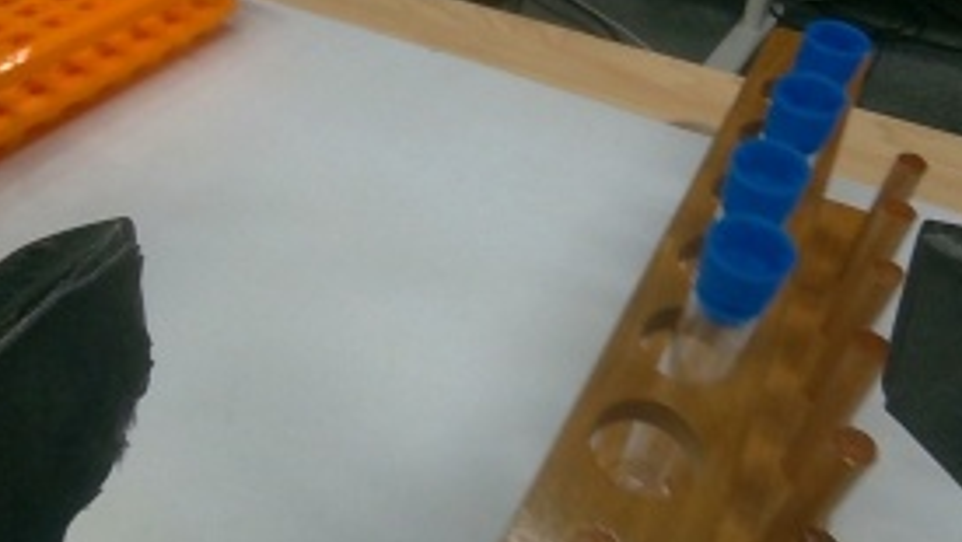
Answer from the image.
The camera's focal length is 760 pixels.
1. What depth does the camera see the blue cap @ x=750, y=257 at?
14.8 cm
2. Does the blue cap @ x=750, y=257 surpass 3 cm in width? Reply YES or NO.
NO
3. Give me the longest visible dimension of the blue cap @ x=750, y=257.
2.2 cm
